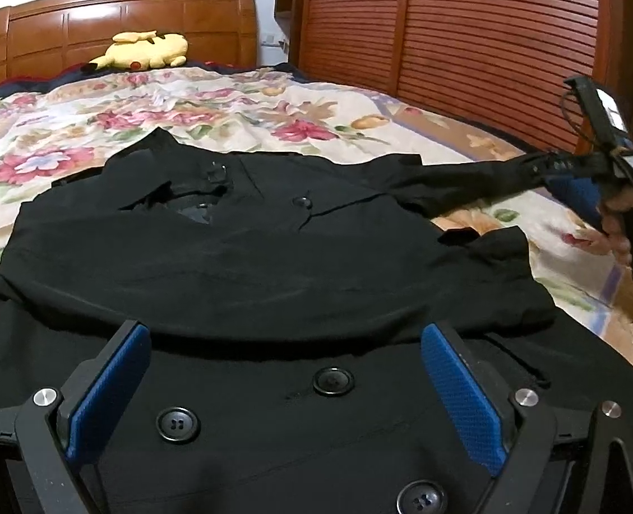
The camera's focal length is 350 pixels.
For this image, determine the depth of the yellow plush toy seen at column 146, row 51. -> ~118.3 centimeters
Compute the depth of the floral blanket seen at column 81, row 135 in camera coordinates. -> ~59.1 centimeters
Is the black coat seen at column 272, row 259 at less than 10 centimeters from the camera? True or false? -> false
